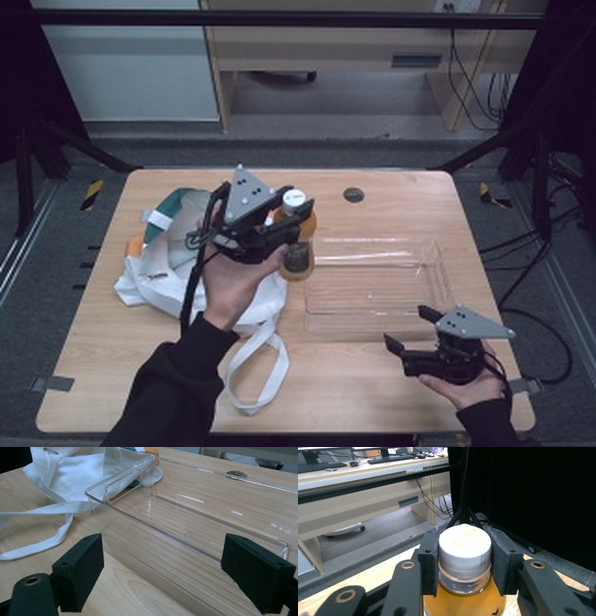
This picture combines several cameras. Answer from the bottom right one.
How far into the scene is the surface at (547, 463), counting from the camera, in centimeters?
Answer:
101.7 centimeters
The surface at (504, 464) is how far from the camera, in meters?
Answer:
1.274 meters
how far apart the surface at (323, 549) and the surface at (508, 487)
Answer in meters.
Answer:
1.883 meters
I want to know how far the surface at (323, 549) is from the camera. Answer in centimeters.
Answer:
152.2 centimeters
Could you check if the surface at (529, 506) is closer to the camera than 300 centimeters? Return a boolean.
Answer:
true
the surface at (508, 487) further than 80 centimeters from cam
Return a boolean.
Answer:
true
